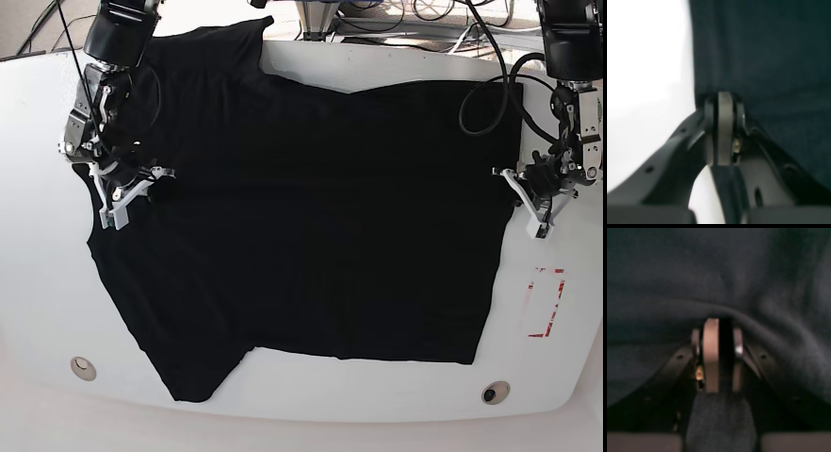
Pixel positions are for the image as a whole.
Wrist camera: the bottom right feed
The t-shirt at pixel (616, 284) has a depth from the camera of 136 millimetres.
Measured point to point, the t-shirt at pixel (616, 284) and the spot at (644, 318) are 35 millimetres apart.
Looking through the camera, the spot at (653, 315) is about 137 millimetres away.
Taking depth into account, the spot at (665, 268) and the spot at (739, 267) are 59 millimetres apart.
Seen from the camera, the spot at (739, 267) lies at a depth of 134 millimetres.
The estimated distance from the spot at (652, 241) to the spot at (653, 315) is 57 millimetres.
Judging by eye, the spot at (652, 241) is 132 millimetres from the camera.
The spot at (644, 318) has a depth from the camera of 137 millimetres.
